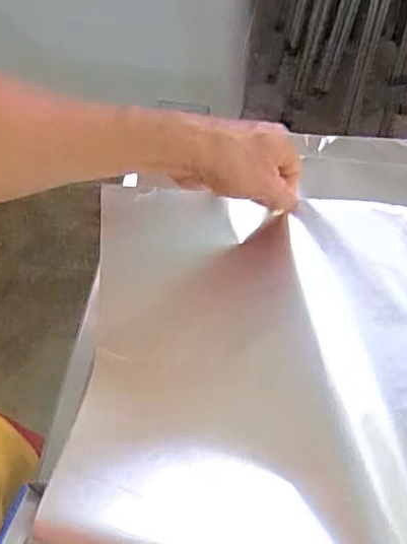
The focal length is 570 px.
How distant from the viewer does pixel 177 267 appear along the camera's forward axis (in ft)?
1.670

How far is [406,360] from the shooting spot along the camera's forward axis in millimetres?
438

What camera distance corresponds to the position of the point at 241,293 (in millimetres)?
487

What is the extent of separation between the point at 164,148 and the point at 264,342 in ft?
0.555

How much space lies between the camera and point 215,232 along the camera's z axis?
20.32 inches

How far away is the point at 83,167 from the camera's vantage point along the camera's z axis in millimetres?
436

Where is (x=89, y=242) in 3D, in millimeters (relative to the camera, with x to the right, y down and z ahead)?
(-300, -69, 1518)

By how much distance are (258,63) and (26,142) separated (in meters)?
1.473

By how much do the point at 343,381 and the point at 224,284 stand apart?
128 millimetres

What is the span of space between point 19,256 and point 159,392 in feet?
3.768

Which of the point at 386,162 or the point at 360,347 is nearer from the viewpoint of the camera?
the point at 360,347

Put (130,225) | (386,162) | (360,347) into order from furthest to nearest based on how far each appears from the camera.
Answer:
(386,162) → (130,225) → (360,347)

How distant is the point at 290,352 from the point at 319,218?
13.2 cm

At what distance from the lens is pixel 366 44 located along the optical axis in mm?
1496

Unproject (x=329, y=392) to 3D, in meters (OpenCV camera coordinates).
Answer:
(0.096, 0.094, 0.435)

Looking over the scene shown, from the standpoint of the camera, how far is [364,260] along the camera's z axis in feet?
1.632

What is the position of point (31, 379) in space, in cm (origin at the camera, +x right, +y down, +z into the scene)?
(-40.7, 25.8, 132.0)

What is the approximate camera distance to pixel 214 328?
18.91 inches

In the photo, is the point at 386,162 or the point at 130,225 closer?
the point at 130,225

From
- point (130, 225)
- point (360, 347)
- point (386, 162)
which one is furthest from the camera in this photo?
point (386, 162)

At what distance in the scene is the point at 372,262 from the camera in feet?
1.627

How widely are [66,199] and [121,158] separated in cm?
113.4
